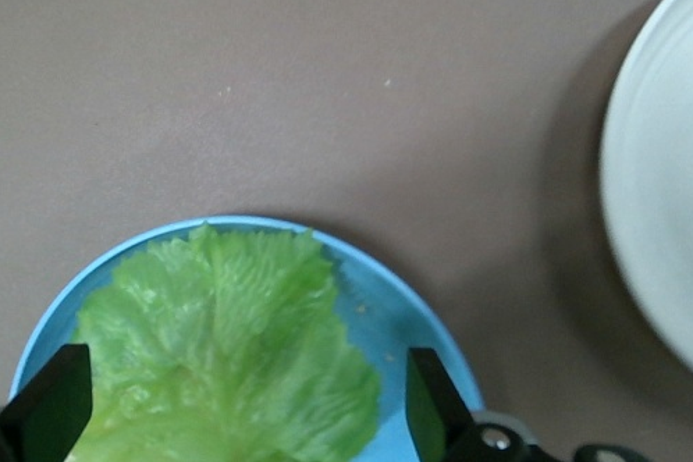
Question: Which side of the blue plate at (390, 320) is the lettuce at (233, 387) on in the image, left or right?
Answer: left

Question: In the camera frame, which vertical direction should the end effector take to move away from the lettuce at (233, 387): up or down?
Answer: up

